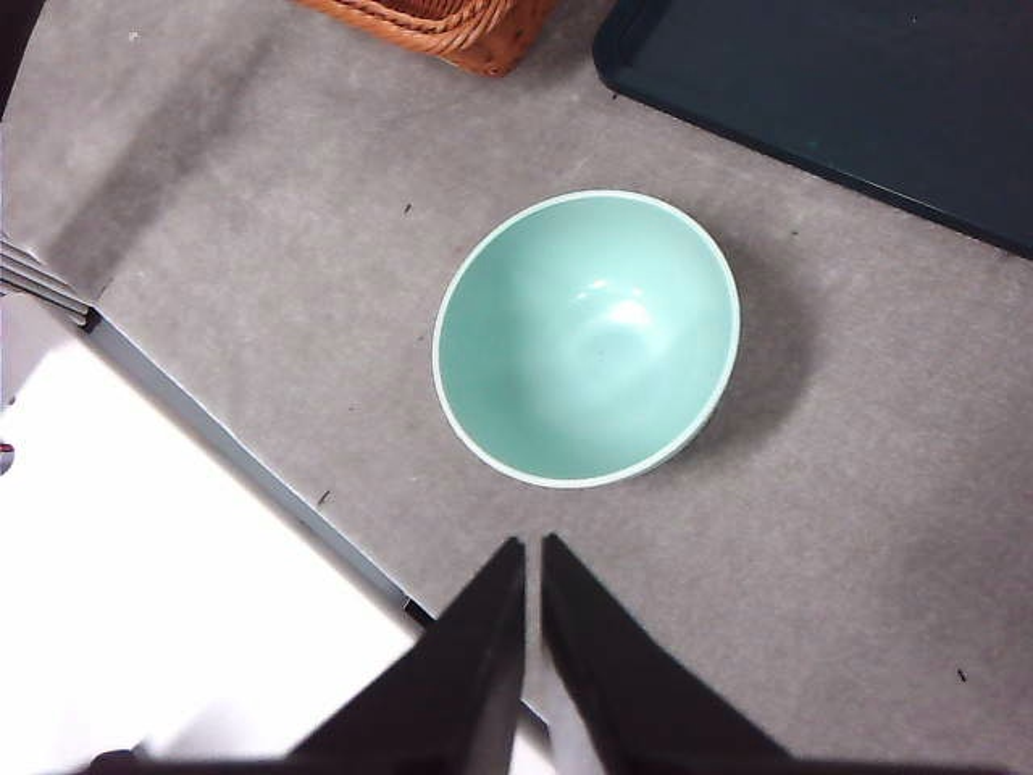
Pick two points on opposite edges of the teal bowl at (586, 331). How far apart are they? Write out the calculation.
True span ≈ 12.2 cm
Opposite edges: (434, 339), (736, 339)
Span in pixels = 736 - 434 = 302 px
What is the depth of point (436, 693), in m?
0.076
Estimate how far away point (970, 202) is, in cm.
28.8
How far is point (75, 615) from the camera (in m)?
0.385
